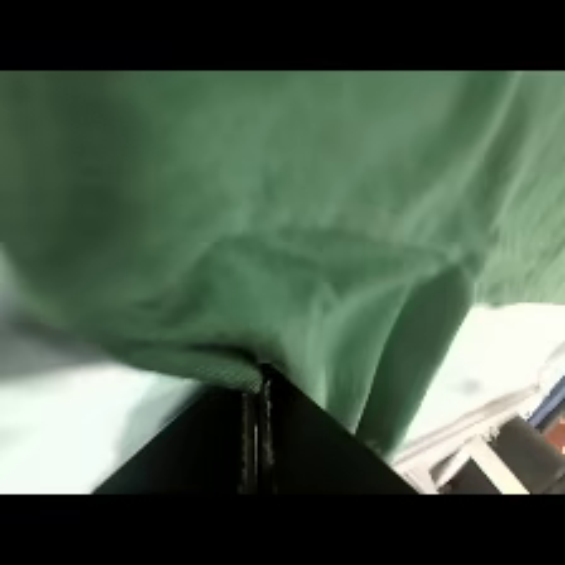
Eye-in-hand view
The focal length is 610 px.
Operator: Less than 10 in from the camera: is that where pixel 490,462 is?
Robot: no
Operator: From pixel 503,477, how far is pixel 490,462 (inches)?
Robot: 0.7 in
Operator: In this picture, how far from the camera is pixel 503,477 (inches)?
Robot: 22.2 in
